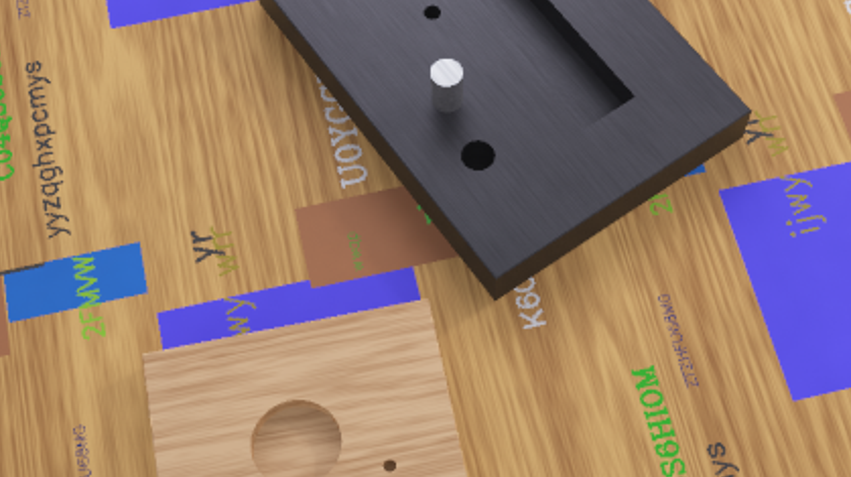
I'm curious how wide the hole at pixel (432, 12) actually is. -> 0.7 centimetres
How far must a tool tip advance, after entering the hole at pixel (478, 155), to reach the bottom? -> 1.2 centimetres
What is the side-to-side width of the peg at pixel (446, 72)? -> 1.2 centimetres
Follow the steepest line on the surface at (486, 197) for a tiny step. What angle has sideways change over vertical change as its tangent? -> 90 degrees
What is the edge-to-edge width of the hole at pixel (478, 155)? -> 1.3 centimetres
